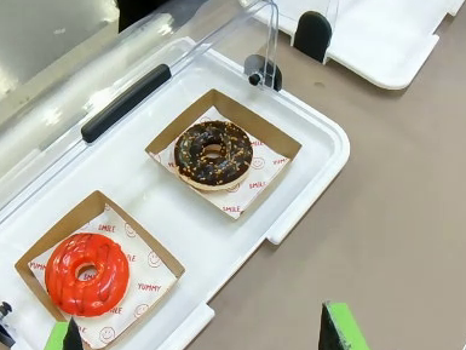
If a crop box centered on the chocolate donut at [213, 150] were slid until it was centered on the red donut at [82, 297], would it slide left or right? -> Left
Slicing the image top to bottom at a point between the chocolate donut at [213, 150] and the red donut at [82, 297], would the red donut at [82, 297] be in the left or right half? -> Left
